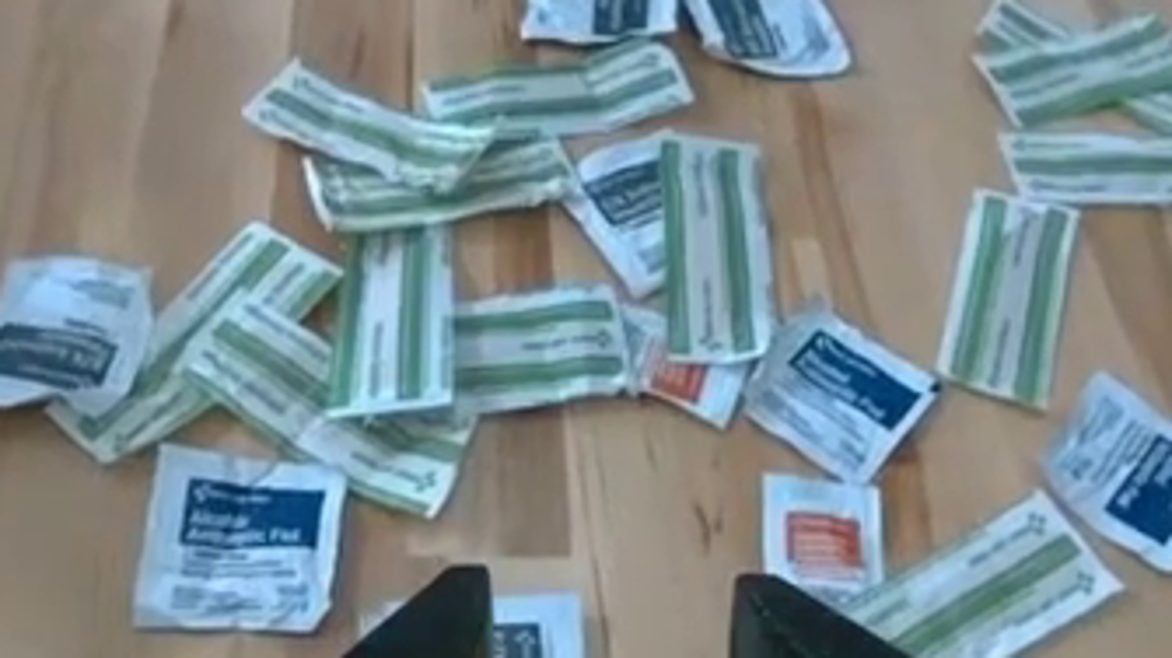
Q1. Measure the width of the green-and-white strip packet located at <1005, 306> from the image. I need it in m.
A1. 0.035

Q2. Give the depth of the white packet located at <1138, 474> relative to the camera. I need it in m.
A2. 0.329

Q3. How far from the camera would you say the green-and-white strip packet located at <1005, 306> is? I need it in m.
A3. 0.357

